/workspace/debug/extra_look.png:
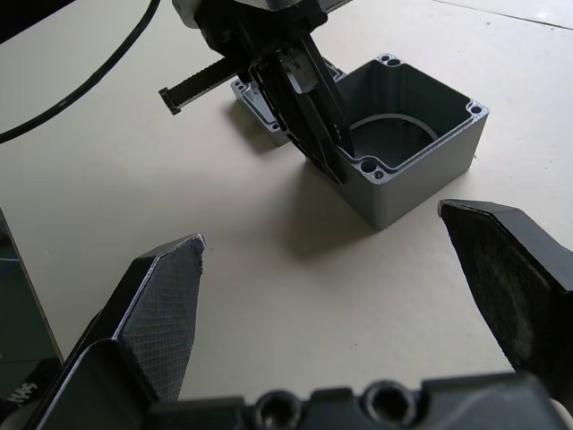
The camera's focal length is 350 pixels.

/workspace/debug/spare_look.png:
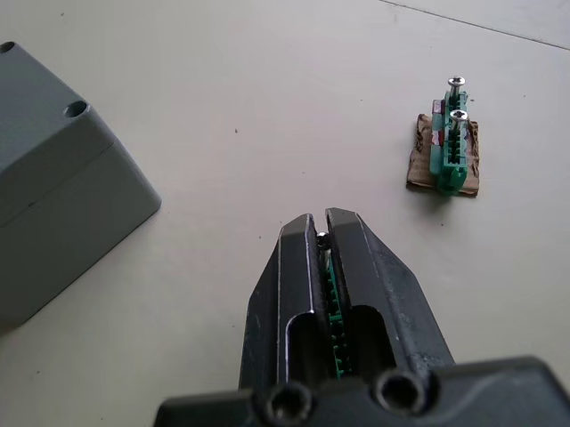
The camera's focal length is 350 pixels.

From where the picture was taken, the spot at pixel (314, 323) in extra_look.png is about 7 inches away.
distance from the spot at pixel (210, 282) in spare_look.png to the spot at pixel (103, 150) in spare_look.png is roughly 2 inches
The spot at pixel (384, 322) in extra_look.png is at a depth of 7 inches.
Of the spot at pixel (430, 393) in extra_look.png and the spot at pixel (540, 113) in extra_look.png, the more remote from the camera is the spot at pixel (540, 113) in extra_look.png.
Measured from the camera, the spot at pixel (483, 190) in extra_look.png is 8 inches away.
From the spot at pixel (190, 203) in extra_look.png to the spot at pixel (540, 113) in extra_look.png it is 10 inches.
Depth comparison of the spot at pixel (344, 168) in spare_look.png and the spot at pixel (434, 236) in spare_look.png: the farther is the spot at pixel (344, 168) in spare_look.png.
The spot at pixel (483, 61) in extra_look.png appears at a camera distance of 11 inches.
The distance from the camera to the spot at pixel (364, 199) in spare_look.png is 6 inches.
